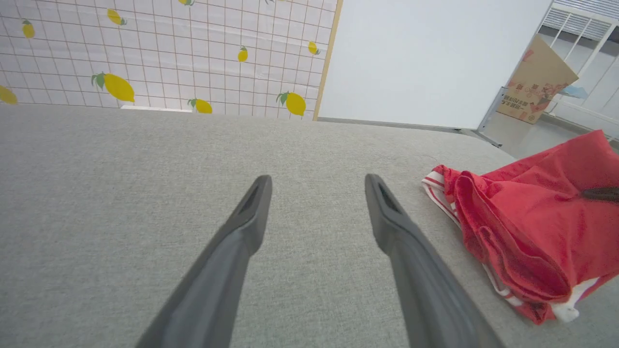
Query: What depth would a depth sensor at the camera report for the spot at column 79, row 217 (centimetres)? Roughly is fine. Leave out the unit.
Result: 18
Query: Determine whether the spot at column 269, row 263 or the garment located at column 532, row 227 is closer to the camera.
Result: spot at column 269, row 263
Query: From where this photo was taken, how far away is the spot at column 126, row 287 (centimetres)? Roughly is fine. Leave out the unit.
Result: 15
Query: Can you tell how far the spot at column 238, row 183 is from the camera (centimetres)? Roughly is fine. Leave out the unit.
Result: 25
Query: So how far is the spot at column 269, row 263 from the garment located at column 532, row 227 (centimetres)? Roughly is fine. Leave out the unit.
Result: 26
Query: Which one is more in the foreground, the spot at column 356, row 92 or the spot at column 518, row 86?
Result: spot at column 356, row 92
